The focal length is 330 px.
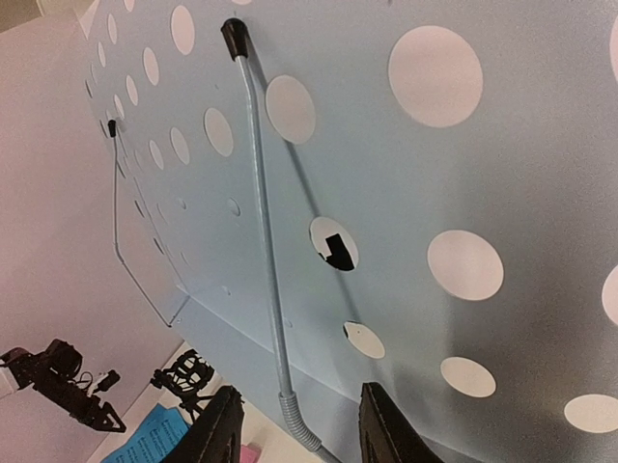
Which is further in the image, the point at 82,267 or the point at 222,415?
the point at 82,267

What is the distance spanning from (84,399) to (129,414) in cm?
26.5

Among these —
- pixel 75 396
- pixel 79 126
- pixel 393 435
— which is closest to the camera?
pixel 393 435

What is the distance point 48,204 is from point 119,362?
438 millimetres

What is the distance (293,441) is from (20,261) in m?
0.686

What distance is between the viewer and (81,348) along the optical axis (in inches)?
25.75

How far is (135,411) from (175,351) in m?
0.220

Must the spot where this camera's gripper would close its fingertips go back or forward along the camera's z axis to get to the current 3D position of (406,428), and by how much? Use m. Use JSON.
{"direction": "back", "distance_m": 0.027}

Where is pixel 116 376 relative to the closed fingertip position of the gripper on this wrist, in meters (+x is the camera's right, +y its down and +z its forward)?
(-0.426, 0.280, 0.540)

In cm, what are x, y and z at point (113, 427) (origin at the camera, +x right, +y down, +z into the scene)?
(-39.5, 41.0, 53.5)

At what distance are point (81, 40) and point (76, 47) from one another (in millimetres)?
26

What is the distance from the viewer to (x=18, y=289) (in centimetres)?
53.4

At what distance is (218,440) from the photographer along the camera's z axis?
73 mm

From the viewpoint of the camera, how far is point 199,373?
0.534m

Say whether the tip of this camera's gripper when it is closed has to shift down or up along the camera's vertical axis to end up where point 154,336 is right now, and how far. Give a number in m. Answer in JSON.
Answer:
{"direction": "down", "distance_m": 0.238}

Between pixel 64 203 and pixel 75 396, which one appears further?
pixel 64 203

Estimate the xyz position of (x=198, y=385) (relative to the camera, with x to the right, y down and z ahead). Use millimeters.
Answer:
(-185, 274, 532)

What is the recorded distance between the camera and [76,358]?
537 millimetres

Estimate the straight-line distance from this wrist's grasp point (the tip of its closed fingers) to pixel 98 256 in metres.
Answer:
0.786

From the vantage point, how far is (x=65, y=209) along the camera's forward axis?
62.7 centimetres

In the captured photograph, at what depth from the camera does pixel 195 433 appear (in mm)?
66

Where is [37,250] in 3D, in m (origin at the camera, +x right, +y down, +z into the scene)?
(-0.585, 0.040, 0.572)

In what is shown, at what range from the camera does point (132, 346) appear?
0.777 metres

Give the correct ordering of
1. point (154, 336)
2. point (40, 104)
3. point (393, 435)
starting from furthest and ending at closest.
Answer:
1. point (154, 336)
2. point (40, 104)
3. point (393, 435)

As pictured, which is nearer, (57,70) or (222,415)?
(222,415)

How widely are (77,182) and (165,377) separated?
0.483 metres

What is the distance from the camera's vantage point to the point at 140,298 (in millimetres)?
801
